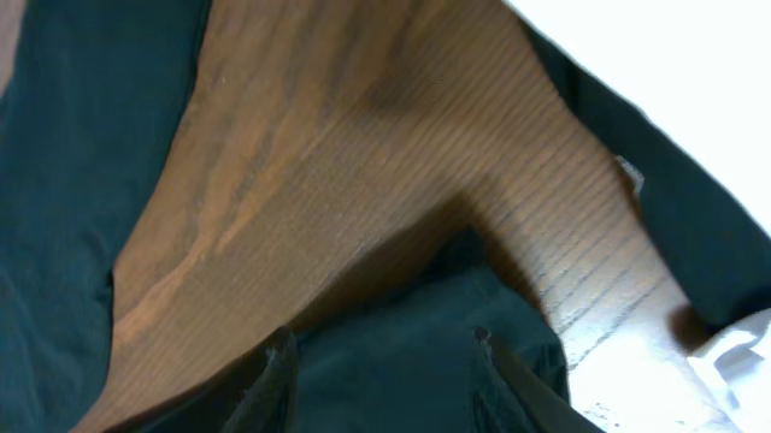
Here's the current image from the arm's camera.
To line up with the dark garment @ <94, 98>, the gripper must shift left.
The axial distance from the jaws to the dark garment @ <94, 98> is 6.3 inches.
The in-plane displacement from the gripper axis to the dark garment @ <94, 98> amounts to 6.6 inches to the left and 1.6 inches up.
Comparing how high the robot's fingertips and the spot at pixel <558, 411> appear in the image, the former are higher.
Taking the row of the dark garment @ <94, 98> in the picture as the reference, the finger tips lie below it.
